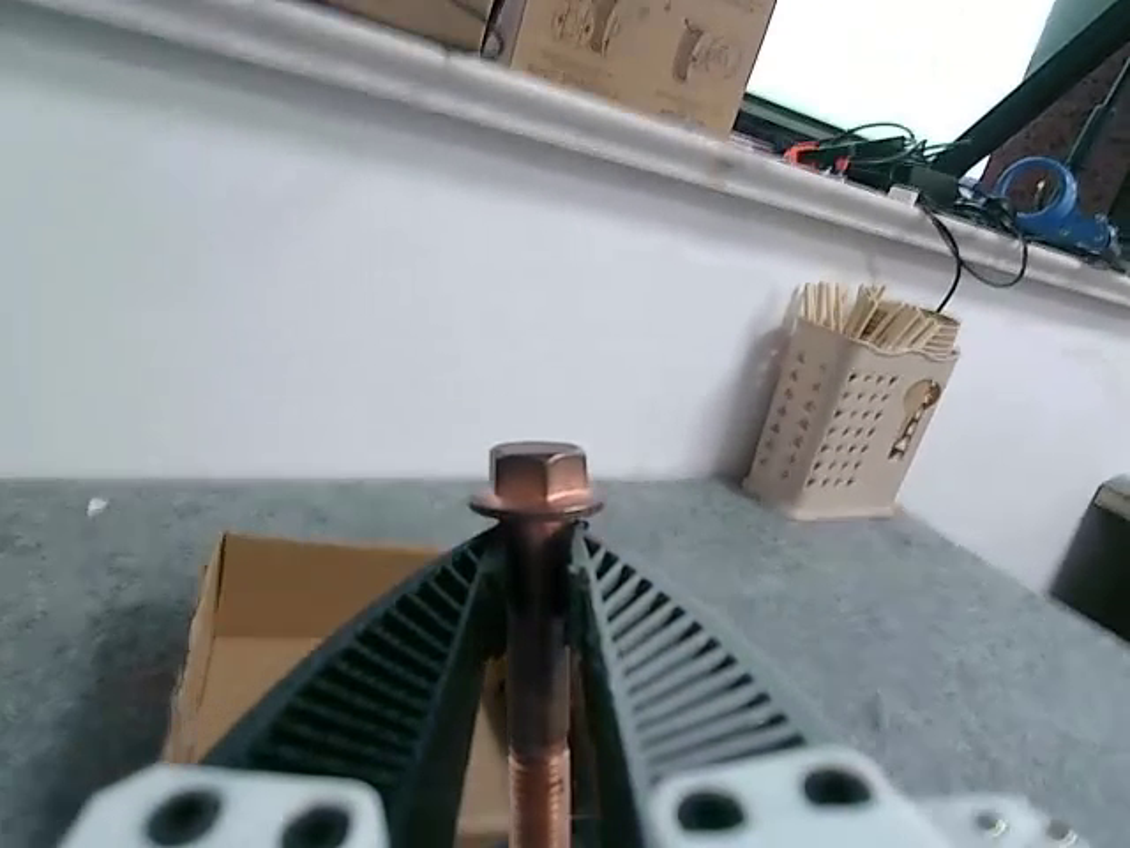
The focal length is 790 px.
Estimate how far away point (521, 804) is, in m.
0.134
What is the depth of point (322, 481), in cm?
50.0
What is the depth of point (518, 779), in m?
0.134
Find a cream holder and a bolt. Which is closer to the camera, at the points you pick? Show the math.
Cream holder: at (850, 424), depth ≈ 63.8 cm
Bolt: at (535, 506), depth ≈ 12.3 cm
Compare the depths: 12.3 < 63.8
Closer to the camera: bolt
